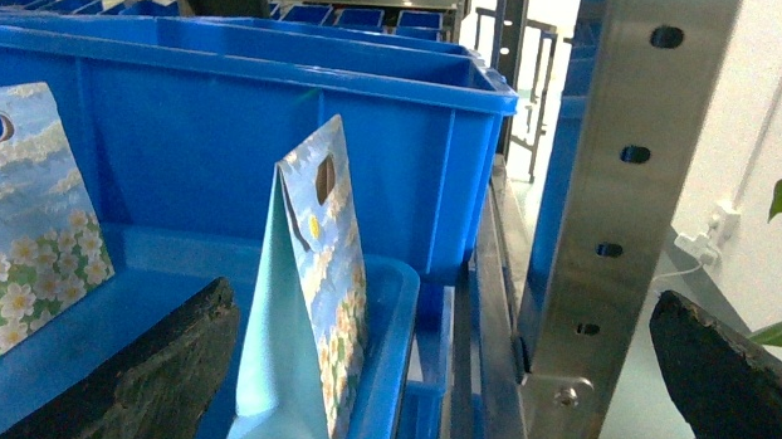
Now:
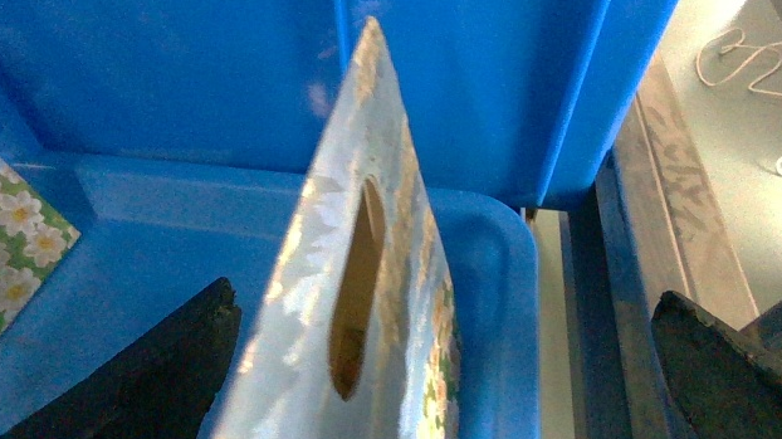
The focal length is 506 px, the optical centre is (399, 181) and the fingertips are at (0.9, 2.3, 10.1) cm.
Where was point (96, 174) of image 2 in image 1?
[136, 235]
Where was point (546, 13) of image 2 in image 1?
[424, 148]
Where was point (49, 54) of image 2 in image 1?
[129, 163]
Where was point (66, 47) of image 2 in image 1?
[141, 159]
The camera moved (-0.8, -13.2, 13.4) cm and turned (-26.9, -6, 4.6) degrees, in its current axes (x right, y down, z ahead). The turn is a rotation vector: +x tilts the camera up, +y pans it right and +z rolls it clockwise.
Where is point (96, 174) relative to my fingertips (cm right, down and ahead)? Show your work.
In image 1: (136, 235)
Lens distortion: small
Corrected for the turn = (136, 235) rotated by (26.9, 6, -4.6) degrees = (184, 12)
Shift in y = 12 - 174 = -162 px
Pixels from centre = 12 - 181 = -169 px
Depth = (focal length * move down - pixels from centre * move ahead) / shift = (506 * (-13.2) - (-169) * 13.4) / (-162) = (-6679.2 - (-2264.6)) / (-162) = -4414.6 / (-162) = 27.3 cm
Right of the camera ~ -16.5 cm
Down from the camera ~ -0.4 cm
Offset = (right, down, depth) - fingertips = (-16.5, -0.4, 27.3) - (0.9, 2.3, 10.1) = (-17.4, -2.7, 17.2) cm
Between the fingers? no
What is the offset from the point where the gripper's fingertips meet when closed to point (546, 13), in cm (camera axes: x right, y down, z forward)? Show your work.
In image 1: (424, 148)
Lens distortion: small
Corrected for the turn = (424, 148) rotated by (26.9, 6, -4.6) degrees = (473, -126)
Shift in y = -126 - 13 = -139 px
Pixels from centre = -126 - 181 = -307 px
Depth = (focal length * move down - pixels from centre * move ahead) / shift = (506 * (-13.2) - (-307) * 13.4) / (-139) = (-6679.2 - (-4113.8)) / (-139) = -2565.4 / (-139) = 18.5 cm
Right of the camera = (x - centre x) * depth / focal length = (546 - 399) * 18.5 / 506 = 5.4 cm
Down from the camera = (y - centre y) * depth / focal length = (13 - 181) * 18.5 / 506 = -6.1 cm
Offset = (right, down, depth) - fingertips = (5.4, -6.1, 18.5) - (0.9, 2.3, 10.1) = (4.5, -8.4, 8.4) cm
Between the fingers? no
